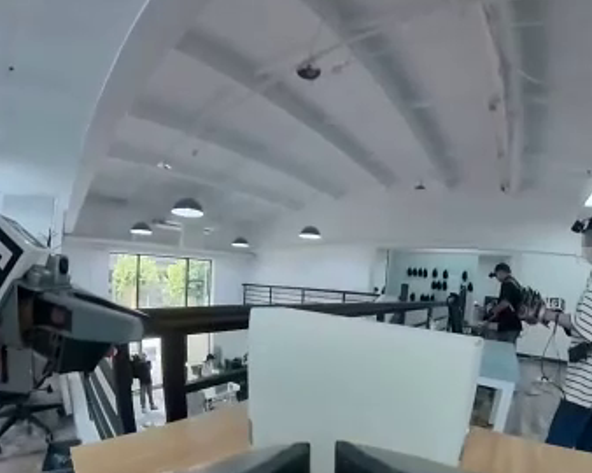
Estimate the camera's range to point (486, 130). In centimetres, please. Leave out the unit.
346.5
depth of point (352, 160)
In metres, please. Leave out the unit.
5.125
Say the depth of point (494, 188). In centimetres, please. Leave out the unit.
495.0
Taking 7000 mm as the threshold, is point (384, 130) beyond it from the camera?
No
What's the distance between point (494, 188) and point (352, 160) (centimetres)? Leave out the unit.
313.1
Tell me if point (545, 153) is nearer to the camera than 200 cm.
No
